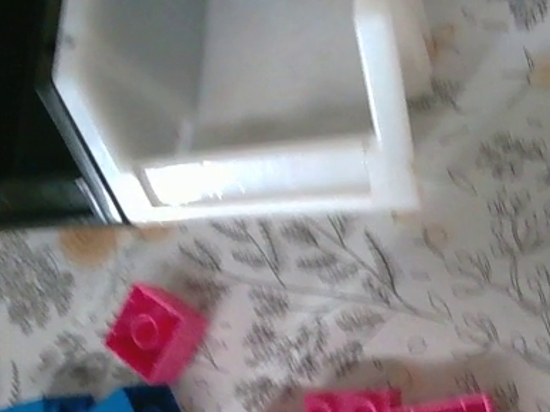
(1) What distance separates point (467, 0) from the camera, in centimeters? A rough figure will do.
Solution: Close to 23 cm.
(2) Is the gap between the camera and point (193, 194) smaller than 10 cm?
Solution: no
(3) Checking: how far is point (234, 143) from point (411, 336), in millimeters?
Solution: 116 mm or so.
